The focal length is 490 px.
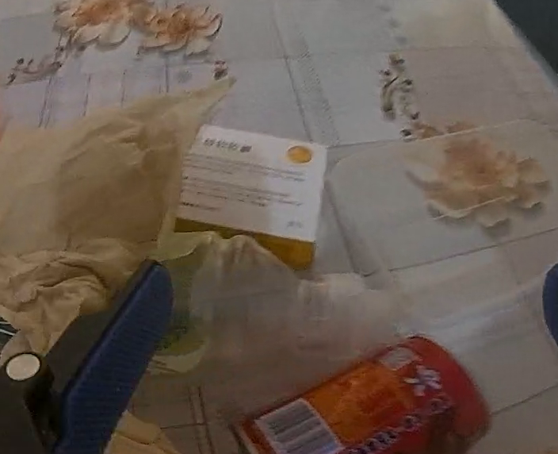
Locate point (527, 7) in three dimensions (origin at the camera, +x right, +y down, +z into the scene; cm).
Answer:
(55.9, -48.3, 90.8)

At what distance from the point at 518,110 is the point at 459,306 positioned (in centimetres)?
20.4

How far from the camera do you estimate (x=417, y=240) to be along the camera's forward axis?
0.286 m

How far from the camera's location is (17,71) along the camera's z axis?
344 mm

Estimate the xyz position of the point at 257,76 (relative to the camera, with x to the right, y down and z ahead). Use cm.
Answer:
(-1.8, -11.4, 36.0)

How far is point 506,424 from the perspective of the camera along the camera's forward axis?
0.723 feet

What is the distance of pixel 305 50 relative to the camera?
0.384 m

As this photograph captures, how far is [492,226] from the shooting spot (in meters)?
0.295

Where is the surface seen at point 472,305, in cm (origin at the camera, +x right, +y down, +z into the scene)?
(10.9, 4.9, 26.2)

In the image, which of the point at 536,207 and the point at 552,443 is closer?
the point at 552,443

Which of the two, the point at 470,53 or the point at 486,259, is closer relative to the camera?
the point at 486,259

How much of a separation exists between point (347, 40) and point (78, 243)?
1.018 ft

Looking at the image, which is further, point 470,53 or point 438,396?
point 470,53

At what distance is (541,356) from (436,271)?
82 millimetres

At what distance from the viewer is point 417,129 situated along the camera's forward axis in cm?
34.2

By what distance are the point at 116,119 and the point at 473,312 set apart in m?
0.213

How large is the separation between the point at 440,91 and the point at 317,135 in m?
0.121

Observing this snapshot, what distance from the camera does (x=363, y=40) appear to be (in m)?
0.400

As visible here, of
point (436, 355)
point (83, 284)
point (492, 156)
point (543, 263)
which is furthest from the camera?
point (492, 156)

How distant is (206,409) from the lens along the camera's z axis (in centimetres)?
22.1

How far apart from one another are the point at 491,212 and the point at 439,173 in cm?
4.5

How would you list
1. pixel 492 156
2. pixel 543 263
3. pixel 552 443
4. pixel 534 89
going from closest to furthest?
pixel 552 443, pixel 543 263, pixel 492 156, pixel 534 89

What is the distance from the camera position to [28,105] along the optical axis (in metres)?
0.323
